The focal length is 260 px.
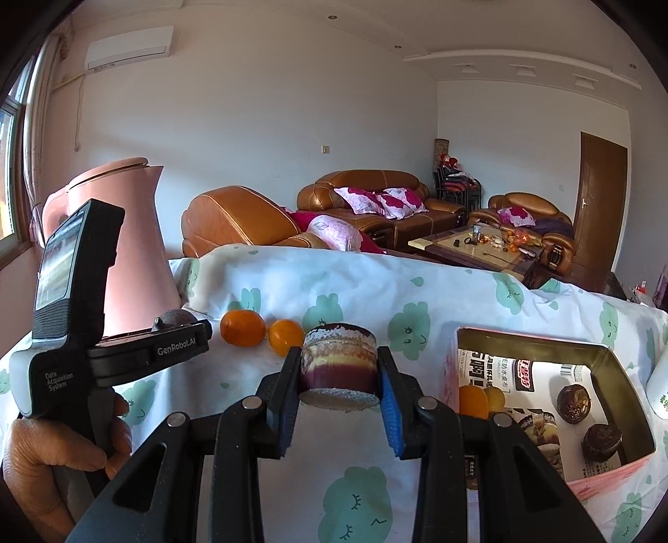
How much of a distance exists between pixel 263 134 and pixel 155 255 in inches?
92.71

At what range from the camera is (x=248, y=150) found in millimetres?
2048

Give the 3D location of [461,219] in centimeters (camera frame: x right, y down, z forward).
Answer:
(174.9, -95.5, 320.0)

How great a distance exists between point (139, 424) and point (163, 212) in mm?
2199

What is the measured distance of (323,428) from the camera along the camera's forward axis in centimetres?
17.0

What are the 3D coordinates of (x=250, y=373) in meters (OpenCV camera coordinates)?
(-0.080, 0.079, 0.220)

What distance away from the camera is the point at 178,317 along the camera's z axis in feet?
0.617

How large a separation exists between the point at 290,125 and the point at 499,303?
2.661 m

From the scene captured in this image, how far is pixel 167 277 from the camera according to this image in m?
0.289

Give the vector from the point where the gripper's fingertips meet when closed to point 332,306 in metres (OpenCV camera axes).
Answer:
(-0.006, -0.016, 0.148)

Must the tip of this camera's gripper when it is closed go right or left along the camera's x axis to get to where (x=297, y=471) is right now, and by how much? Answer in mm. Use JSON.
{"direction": "left", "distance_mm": 27}

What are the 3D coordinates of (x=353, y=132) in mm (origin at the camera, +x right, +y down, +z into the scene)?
(208, -1900, 2731)

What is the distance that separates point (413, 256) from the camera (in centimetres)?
154.9

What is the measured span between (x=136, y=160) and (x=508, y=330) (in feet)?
1.500

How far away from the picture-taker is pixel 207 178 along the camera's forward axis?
190.4cm

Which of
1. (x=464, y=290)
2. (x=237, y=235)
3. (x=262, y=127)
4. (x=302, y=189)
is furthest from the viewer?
(x=302, y=189)

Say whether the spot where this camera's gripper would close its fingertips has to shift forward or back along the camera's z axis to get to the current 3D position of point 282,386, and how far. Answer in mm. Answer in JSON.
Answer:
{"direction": "back", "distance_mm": 46}

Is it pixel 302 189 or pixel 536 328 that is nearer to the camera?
pixel 536 328

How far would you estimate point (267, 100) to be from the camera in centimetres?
193.6

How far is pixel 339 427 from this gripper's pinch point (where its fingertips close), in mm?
79

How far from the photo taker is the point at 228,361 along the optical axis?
0.229 metres

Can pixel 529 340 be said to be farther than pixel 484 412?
Yes

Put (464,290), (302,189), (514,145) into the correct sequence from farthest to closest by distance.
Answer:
(514,145) → (302,189) → (464,290)

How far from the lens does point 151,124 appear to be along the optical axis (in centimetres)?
135.5

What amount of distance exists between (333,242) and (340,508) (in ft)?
3.981

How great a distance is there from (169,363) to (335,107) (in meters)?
3.140

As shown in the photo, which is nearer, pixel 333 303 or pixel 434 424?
pixel 434 424
